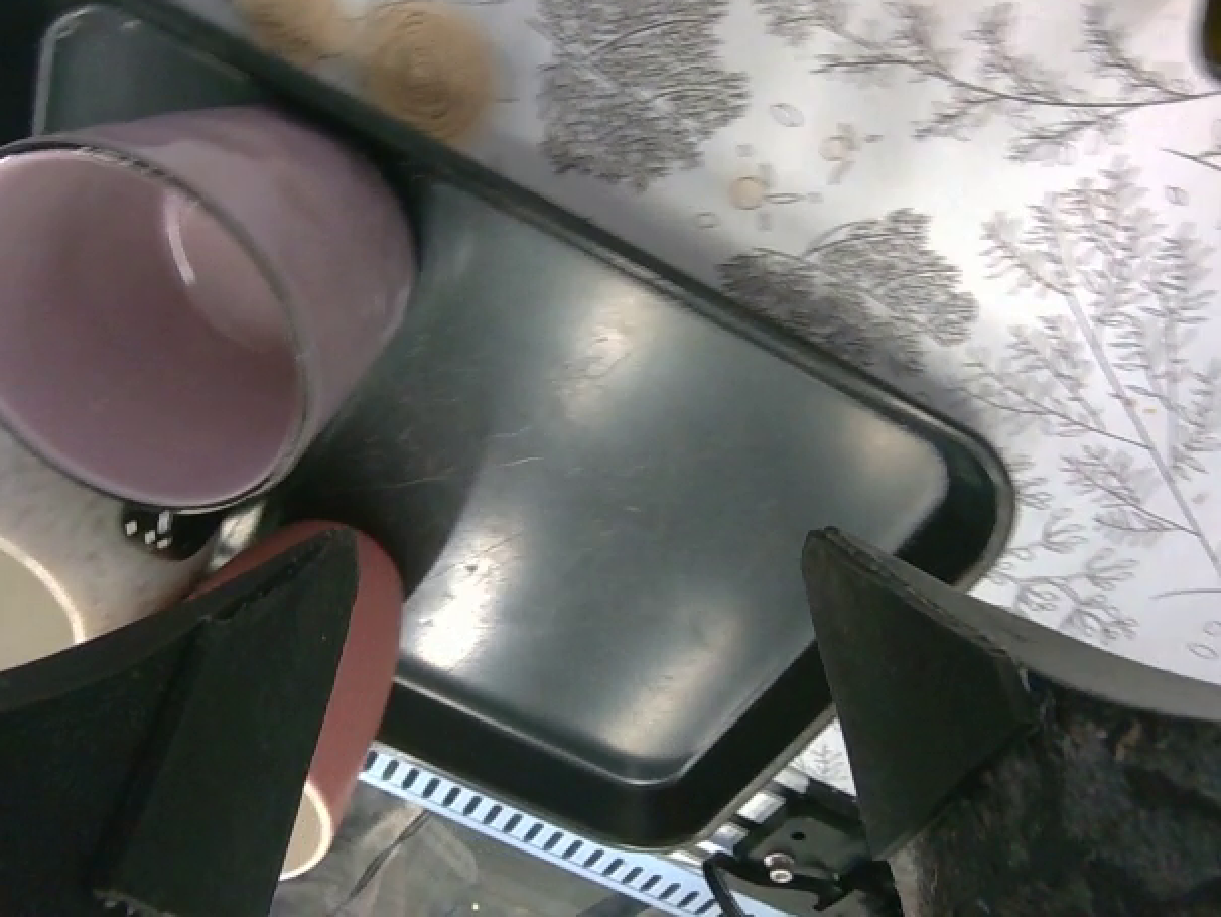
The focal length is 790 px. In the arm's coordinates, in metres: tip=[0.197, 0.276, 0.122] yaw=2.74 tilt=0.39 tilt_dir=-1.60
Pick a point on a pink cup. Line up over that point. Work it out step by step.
Pink cup: pixel (170, 291)
Spot straight below the gripper: (637, 324)
Gap right in the image: about -0.141 m
Gap up in the image: about 0.013 m
Image right, in the arm's axes = (cos(yaw), sin(yaw)) = (cos(2.74), sin(2.74)) = (-0.920, 0.391)
Image up, in the arm's axes = (-sin(yaw), cos(yaw)) = (-0.391, -0.920)
Move = gap right * image right + gap up * image up = -0.141 * (-0.920, 0.391) + 0.013 * (-0.391, -0.920) = (0.125, -0.067) m
New position = tip + move = (0.197, 0.276) + (0.125, -0.067) = (0.322, 0.209) m
Distance to move = sqrt(0.125^2 + (-0.067)^2) = 0.142 m
Lined up to begin with (within 0.02 m)? 0.142 >= 0.02, so no
